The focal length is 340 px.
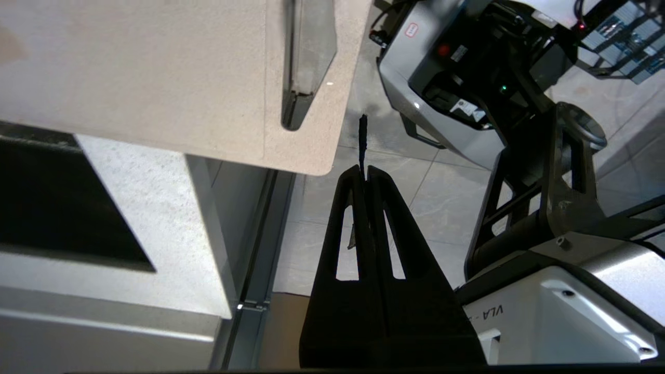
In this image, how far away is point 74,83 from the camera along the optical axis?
25.6cm

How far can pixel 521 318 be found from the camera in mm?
331

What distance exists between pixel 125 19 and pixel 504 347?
0.420 metres

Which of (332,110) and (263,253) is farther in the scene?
(263,253)

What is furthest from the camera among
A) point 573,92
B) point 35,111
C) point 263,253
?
point 573,92

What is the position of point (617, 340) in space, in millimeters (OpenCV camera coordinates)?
(248, 135, 291)

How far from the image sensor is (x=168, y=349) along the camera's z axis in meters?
0.695

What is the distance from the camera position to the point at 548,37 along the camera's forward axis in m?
0.845

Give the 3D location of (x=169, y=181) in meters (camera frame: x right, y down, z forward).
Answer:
(-0.160, -0.006, 0.326)

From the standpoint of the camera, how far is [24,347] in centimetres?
65.9

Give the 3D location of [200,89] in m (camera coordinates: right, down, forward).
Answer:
(-0.098, -0.071, 0.245)

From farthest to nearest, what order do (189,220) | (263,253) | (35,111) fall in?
(263,253)
(189,220)
(35,111)

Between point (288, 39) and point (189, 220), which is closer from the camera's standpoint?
point (288, 39)

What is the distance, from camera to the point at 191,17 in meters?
0.206

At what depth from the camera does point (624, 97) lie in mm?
1104

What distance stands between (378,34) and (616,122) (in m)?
0.948

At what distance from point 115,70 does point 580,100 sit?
52.91 inches

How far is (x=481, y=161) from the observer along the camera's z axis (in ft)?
3.424

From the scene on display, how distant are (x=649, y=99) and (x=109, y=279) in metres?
1.595

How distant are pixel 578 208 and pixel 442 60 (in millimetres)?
530

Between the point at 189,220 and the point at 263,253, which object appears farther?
the point at 263,253

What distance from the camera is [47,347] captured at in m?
0.665

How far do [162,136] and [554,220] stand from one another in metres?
0.445
